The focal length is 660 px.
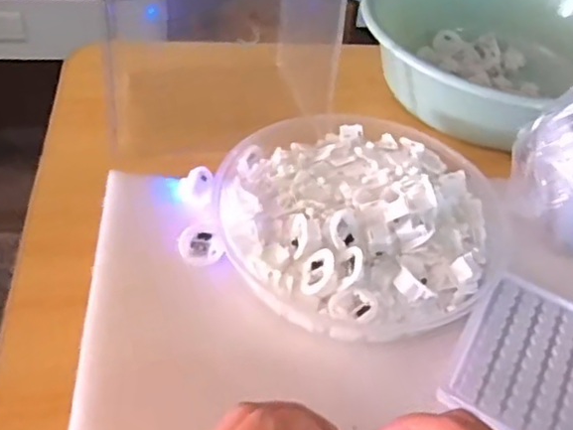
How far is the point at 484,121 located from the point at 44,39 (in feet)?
3.48

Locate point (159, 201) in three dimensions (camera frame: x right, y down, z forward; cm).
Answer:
(-10.1, -1.2, 53.7)

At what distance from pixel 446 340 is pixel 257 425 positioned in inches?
7.53

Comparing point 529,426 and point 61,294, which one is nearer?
point 529,426

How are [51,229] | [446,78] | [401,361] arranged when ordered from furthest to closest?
[446,78] > [51,229] > [401,361]

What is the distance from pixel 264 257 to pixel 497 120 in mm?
257

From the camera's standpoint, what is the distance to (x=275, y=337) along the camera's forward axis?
18.81 inches

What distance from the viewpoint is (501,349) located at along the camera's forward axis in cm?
45.4

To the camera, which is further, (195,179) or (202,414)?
(195,179)

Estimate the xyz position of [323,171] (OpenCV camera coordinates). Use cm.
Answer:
(3.1, -3.7, 55.4)

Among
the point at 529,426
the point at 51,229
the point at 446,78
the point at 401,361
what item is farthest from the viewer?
the point at 446,78

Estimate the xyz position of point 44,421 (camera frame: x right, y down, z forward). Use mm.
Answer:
(-153, 130, 443)

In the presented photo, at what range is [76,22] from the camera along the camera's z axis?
4.433ft

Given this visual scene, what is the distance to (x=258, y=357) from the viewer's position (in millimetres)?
469

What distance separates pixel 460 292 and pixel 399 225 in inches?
2.58

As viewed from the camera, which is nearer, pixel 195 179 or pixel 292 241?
pixel 292 241

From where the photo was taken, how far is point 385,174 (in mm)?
548

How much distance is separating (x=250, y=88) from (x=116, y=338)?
1.097ft

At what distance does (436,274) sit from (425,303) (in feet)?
0.07

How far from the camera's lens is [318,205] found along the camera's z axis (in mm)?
518

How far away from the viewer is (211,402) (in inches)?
17.46

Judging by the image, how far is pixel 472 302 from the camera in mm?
479

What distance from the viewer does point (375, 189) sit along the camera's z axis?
540 millimetres
